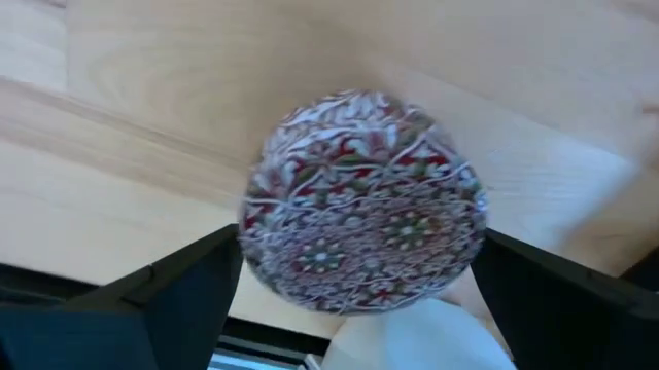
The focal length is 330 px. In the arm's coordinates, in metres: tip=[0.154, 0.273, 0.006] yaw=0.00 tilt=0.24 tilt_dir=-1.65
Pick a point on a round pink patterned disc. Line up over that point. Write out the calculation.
Round pink patterned disc: pixel (362, 212)
Going straight down, the gripper lands at: (360, 239)
Offset right in the image ≈ -0.002 m
Offset up in the image ≈ 0.025 m
Image right, in the arm's axes = (cos(yaw), sin(yaw)) = (cos(0.00), sin(0.00)) = (1.000, 0.000)
Image up, in the arm's axes = (-sin(yaw), cos(yaw)) = (0.000, 1.000)
Move = offset right × image right + offset up × image up = -0.002 × (1.000, 0.000) + 0.025 × (0.000, 1.000) = (-0.002, 0.025) m
New position = tip + move = (0.154, 0.273) + (-0.002, 0.025) = (0.152, 0.298) m
Length of the move = √((-0.002)² + 0.025²) = 0.025 m
Lined up already (within 0.02 m)? 0.025 ≥ 0.02, so no
